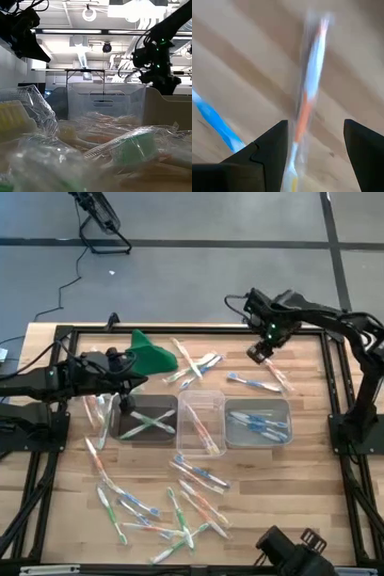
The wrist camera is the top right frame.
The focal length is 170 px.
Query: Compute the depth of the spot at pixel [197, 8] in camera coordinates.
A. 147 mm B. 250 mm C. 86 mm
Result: A
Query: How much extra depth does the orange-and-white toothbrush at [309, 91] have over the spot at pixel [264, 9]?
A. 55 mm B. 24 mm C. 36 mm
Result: B
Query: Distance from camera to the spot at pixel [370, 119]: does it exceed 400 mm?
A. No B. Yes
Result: A
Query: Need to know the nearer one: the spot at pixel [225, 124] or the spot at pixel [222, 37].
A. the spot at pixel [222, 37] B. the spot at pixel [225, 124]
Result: A
